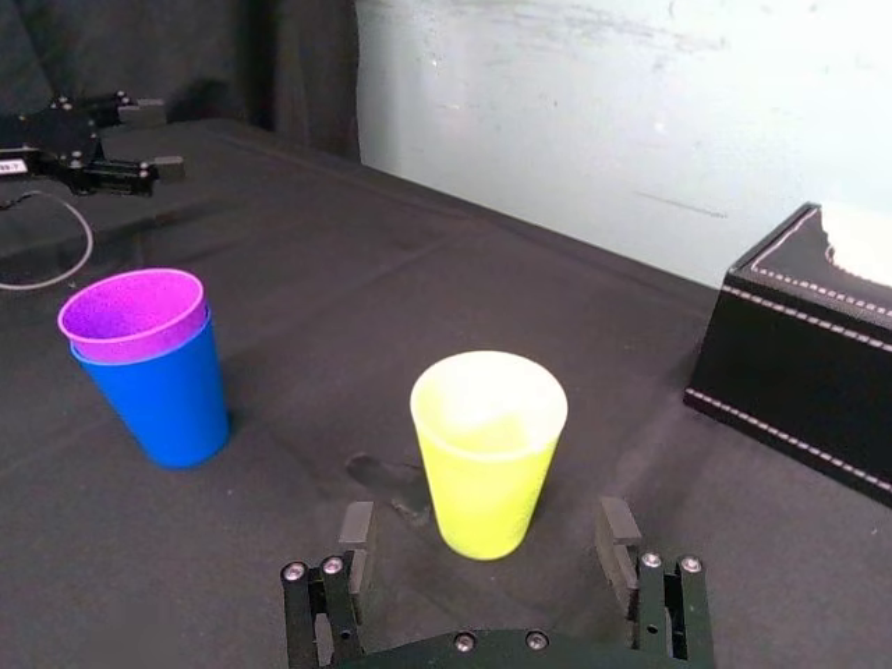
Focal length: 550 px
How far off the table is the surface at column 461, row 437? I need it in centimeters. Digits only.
4
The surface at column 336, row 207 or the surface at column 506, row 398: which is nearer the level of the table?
surface at column 336, row 207
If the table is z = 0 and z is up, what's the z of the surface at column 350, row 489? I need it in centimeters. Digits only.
0
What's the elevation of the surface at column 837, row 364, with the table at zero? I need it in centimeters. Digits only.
7
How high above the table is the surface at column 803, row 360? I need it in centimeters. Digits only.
6
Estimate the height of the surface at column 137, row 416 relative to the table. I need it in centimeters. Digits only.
5
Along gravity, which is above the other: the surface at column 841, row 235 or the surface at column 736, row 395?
surface at column 841, row 235
